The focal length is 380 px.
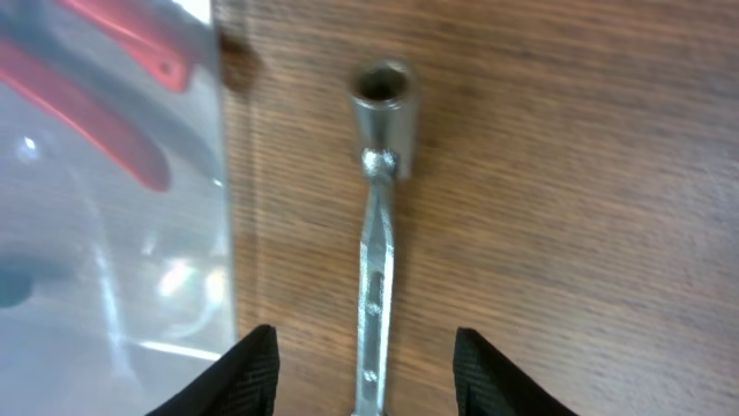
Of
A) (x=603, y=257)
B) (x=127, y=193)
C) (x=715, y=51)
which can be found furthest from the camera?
(x=127, y=193)

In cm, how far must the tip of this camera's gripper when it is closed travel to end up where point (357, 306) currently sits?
4.0

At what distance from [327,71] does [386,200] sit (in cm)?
4.3

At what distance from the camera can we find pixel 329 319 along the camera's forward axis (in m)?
0.139

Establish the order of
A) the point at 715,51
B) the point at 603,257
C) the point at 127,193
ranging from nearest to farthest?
the point at 715,51 < the point at 603,257 < the point at 127,193

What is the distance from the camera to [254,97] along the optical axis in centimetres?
11.8

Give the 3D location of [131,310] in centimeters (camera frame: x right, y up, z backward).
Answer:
(-10.0, -4.4, -15.9)

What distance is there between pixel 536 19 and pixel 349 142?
2.37 inches

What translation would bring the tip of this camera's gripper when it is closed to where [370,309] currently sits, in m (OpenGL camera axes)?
(0.002, -0.001, -0.038)

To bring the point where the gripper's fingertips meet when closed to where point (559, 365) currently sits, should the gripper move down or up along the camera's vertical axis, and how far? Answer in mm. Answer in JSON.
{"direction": "down", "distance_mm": 18}

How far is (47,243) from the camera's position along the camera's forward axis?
157 mm

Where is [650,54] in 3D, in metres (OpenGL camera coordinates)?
(0.071, 0.038, -0.093)

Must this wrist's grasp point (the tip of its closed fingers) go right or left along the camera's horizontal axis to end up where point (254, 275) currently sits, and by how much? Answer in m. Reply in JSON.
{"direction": "left", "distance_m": 0.041}

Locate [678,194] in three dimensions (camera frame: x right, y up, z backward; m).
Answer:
(0.085, 0.003, -0.101)

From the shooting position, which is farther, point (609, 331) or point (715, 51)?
point (609, 331)

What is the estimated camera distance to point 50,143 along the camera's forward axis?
0.462 feet

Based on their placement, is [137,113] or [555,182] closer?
[555,182]

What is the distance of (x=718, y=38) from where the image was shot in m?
0.089

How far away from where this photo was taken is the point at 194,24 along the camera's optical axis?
115mm

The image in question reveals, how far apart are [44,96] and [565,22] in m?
0.173

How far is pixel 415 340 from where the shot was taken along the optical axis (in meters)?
0.134

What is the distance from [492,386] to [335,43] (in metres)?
0.095

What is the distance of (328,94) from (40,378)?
208mm

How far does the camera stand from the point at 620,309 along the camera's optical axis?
11.4cm

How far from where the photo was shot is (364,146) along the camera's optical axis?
11.1cm

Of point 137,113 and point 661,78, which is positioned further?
point 137,113

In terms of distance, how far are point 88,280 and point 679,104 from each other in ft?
0.712
